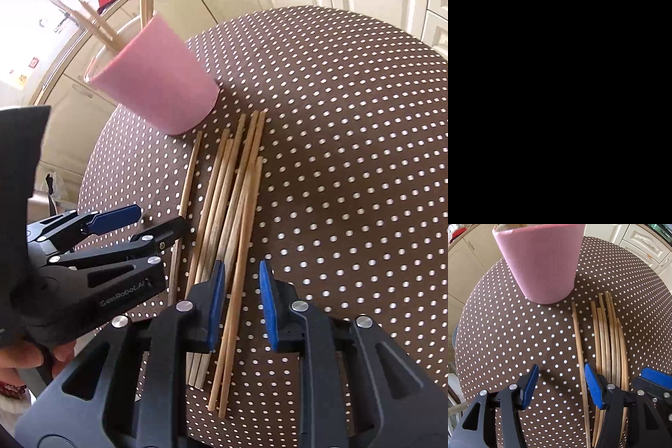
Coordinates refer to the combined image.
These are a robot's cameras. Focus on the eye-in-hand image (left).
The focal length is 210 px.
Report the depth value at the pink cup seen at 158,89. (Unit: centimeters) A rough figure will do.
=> That's 14 centimeters.
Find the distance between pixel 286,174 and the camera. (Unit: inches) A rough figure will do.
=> Pixel 286,174 sits about 6 inches away.
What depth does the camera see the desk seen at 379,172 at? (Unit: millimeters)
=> 127 millimeters or so.
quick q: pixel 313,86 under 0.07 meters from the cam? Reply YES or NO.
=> NO
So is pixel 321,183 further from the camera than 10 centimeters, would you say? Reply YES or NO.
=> YES
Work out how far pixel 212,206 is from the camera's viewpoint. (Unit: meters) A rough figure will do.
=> That's 0.18 meters.
